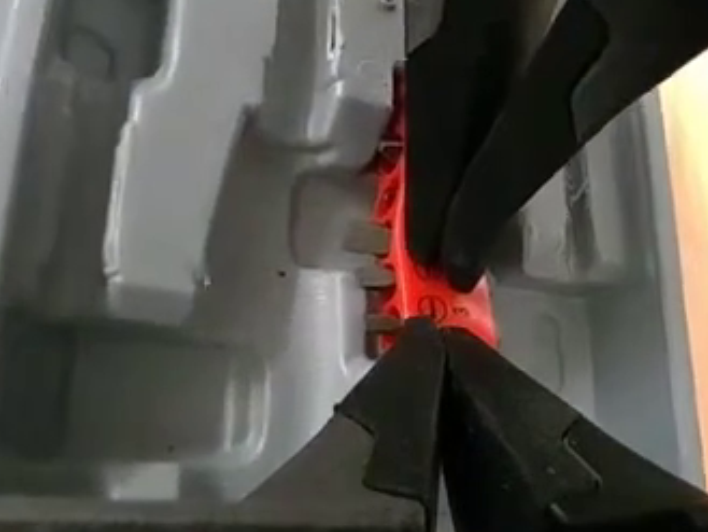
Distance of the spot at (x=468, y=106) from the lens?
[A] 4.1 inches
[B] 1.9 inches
A
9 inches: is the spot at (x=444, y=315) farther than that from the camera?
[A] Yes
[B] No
B
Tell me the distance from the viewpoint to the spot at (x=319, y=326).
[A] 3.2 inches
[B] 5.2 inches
B
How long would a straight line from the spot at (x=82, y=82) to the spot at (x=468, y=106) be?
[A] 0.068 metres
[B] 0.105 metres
A
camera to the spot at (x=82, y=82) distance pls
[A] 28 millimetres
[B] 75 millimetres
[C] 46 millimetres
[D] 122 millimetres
D
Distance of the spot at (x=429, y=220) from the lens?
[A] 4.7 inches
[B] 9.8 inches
A
